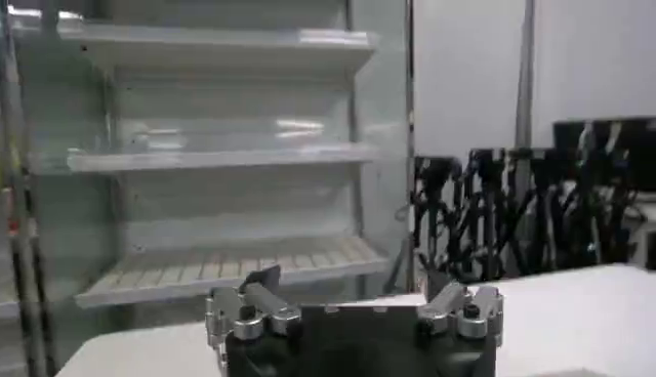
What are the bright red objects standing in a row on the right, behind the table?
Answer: The objects standing in a row there are black, not bright red, and look like stands or robotic arms.
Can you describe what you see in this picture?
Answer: My gripper is in front of a white table, with an empty white shelving unit behind it on the left and a row of black stands or arm-like equipment on the right.
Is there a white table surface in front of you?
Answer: Yes, there is.
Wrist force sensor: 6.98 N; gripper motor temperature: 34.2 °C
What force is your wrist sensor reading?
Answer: 6.98 N
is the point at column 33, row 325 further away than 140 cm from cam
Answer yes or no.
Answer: No
